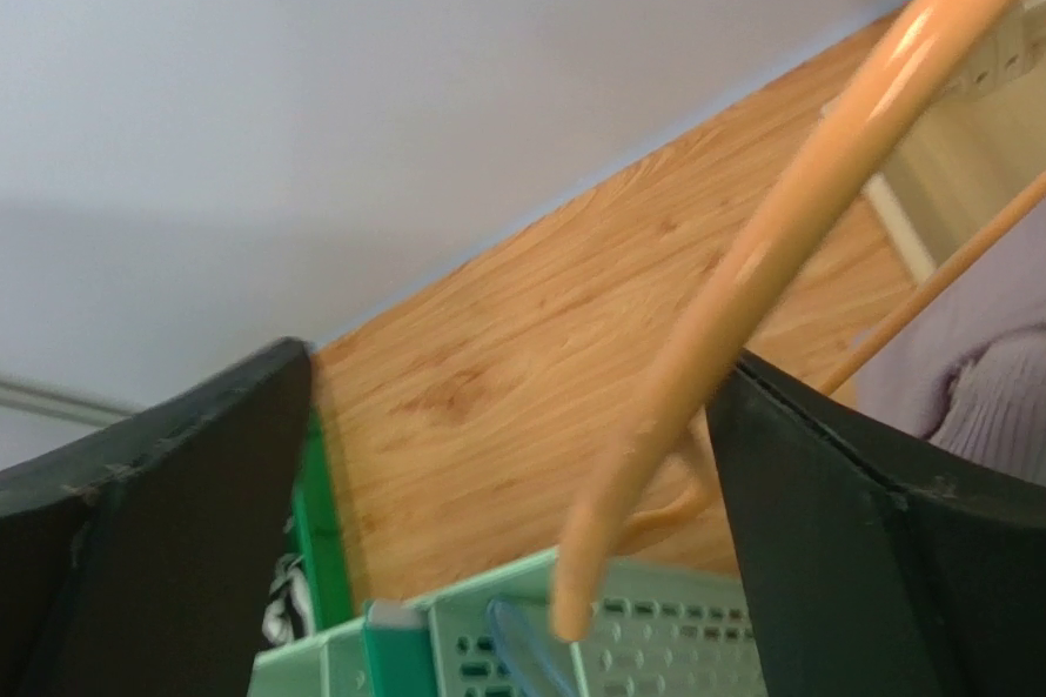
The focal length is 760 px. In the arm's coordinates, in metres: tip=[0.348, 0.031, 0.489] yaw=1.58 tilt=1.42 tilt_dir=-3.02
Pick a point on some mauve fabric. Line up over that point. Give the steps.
Mauve fabric: pixel (1037, 380)
Spot straight below the gripper: (942, 581)
Offset right in the picture ≈ 0.084 m
Offset up in the picture ≈ -0.005 m (as if seen from straight overhead; perspective puts the point's pixel above the landing spot)
Picture right, in the arm's axes = (cos(yaw), sin(yaw)) = (cos(1.58), sin(1.58)) = (-0.009, 1.000)
Picture up, in the arm's axes = (-sin(yaw), cos(yaw)) = (-1.000, -0.009)
Move = offset right × picture right + offset up × picture up = 0.084 × (-0.009, 1.000) + (-0.005) × (-1.000, -0.009) = (0.004, 0.084) m
New position = tip + move = (0.348, 0.031) + (0.004, 0.084) = (0.352, 0.115) m
Distance to move = √(0.004² + 0.084²) = 0.084 m
Lined up already (within 0.02 m)? 0.084 ≥ 0.02, so no
